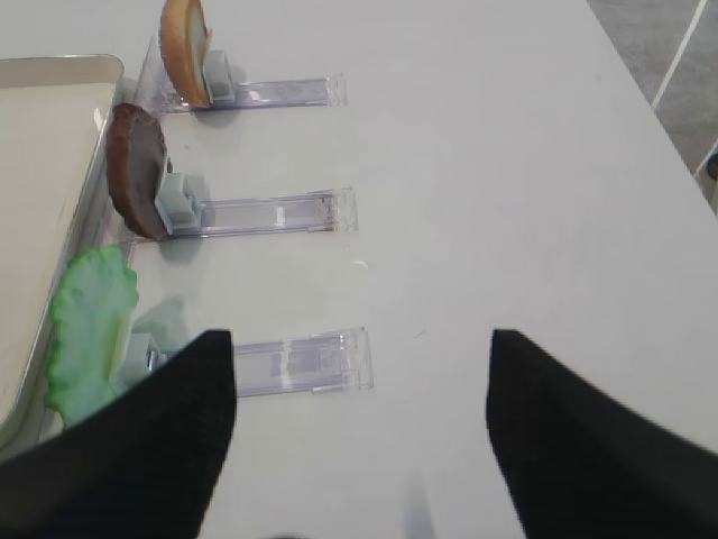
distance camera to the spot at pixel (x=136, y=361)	30.3 cm
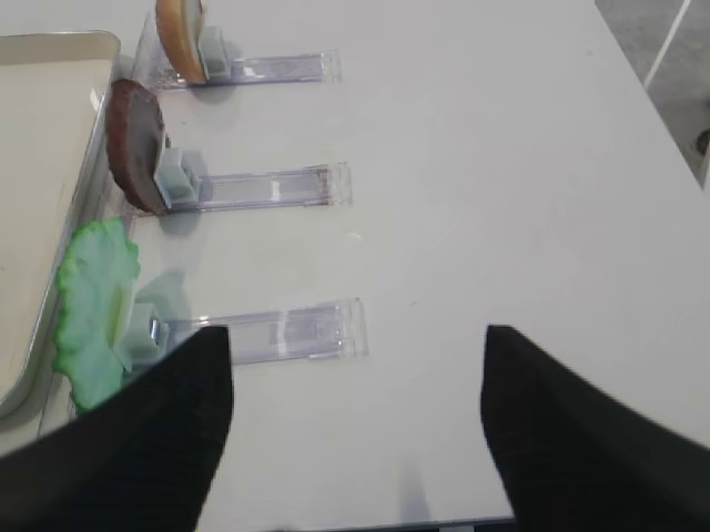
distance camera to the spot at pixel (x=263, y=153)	45.1 cm
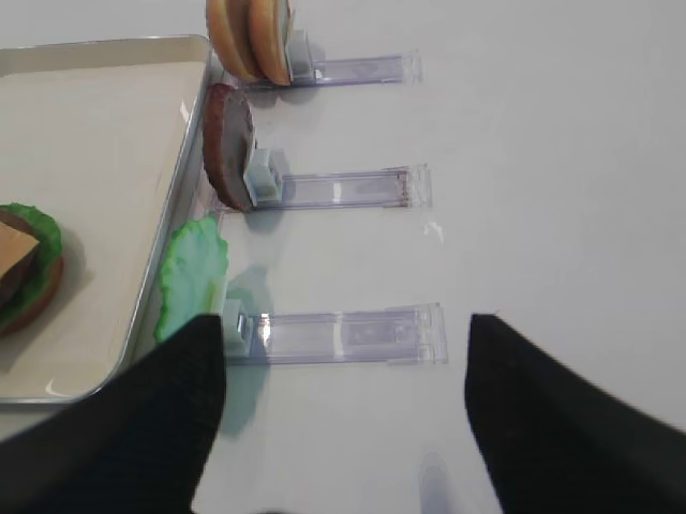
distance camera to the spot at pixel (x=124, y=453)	7.0 cm
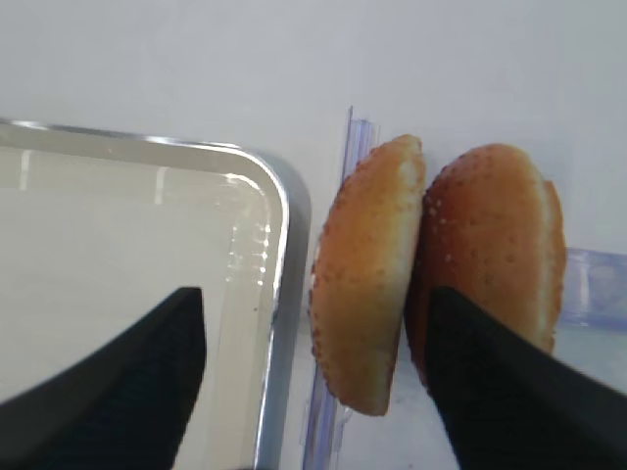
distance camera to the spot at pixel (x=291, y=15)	22.9 cm
